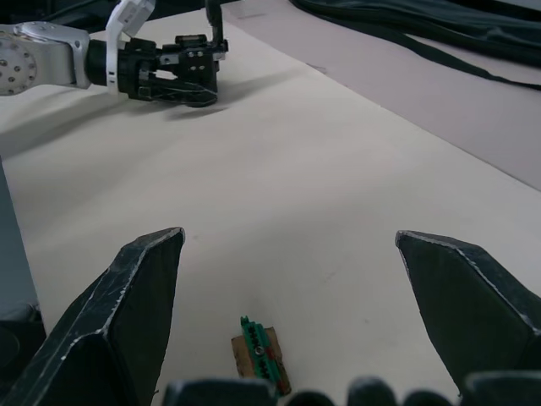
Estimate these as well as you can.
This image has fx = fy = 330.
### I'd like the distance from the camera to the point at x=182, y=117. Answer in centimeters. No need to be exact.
roughly 38 centimeters

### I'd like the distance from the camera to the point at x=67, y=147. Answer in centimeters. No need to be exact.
roughly 35 centimeters

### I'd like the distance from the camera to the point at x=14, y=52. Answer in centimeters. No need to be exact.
roughly 32 centimeters

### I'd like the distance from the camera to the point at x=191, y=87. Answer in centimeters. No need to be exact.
roughly 38 centimeters

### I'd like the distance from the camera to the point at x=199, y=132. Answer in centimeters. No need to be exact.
roughly 36 centimeters

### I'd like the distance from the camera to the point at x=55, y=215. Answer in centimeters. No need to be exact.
roughly 28 centimeters

